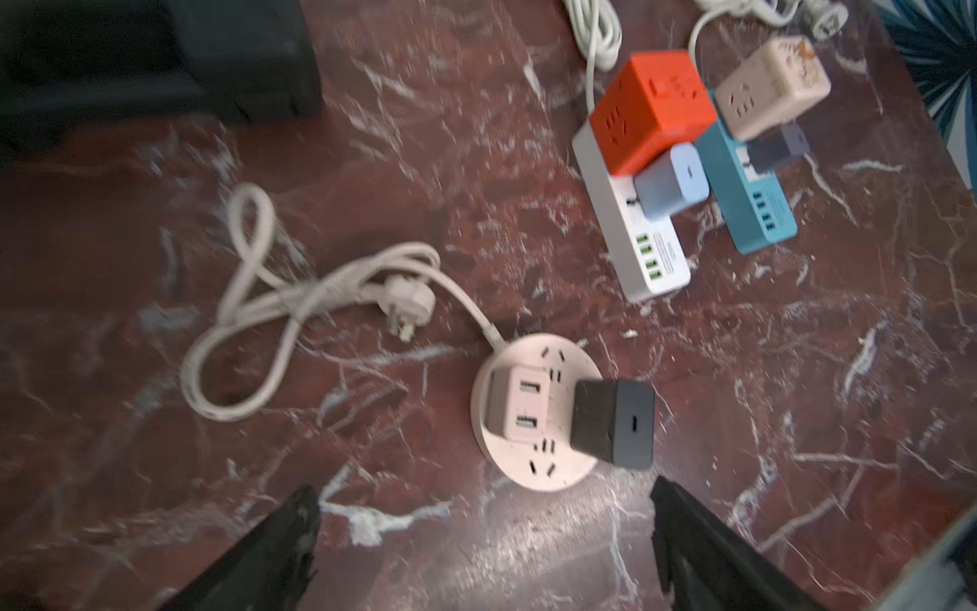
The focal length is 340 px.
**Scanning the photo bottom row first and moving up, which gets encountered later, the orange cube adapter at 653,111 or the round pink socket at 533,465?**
the orange cube adapter

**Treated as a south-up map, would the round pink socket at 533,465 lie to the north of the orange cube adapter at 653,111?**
yes

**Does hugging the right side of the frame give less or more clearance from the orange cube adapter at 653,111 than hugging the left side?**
less

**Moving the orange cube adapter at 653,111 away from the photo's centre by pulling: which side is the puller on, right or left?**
right

